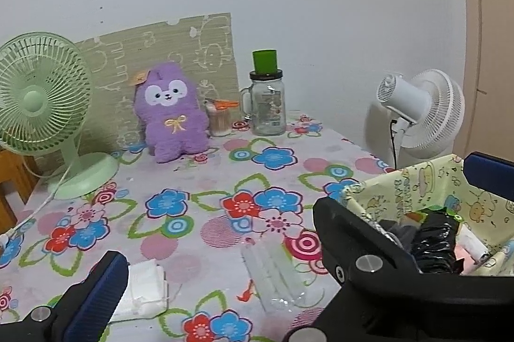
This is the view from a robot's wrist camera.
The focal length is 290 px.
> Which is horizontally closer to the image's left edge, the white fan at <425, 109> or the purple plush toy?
the purple plush toy
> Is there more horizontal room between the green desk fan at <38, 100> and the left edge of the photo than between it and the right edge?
no
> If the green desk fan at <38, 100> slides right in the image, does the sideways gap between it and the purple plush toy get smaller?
yes
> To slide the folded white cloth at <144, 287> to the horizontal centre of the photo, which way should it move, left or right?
right
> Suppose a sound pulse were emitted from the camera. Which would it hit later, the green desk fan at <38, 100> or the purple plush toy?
the purple plush toy
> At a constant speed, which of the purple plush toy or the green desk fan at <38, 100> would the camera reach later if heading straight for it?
the purple plush toy
